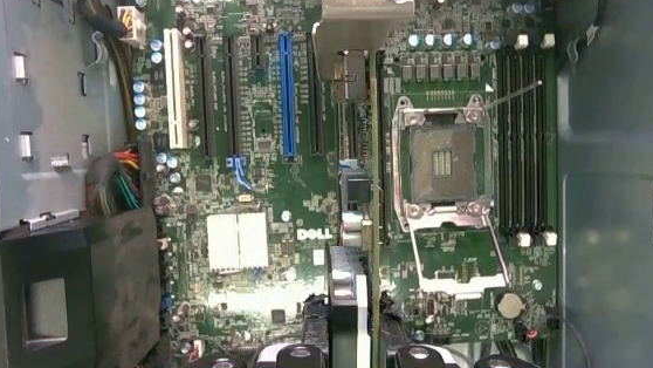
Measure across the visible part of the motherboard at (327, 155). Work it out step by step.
Physical size ≈ 30.4 cm
Edge pixels: (157, 165), (555, 143)
Size in the image = √((555 − 157)² + (165 − 143)²) = 399 px
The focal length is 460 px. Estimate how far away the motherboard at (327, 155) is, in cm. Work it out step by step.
Depth = focal length × physical size ÷ size in the image = 460 × 30.4 ÷ 399 = 35.0 cm
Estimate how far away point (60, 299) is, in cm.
22.2
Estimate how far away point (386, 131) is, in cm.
35.0
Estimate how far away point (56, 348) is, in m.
0.221
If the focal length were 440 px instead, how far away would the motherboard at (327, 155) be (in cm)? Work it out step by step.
Depth = focal length × physical size ÷ size in the image = 440 × 30.4 ÷ 399 = 33.5 cm
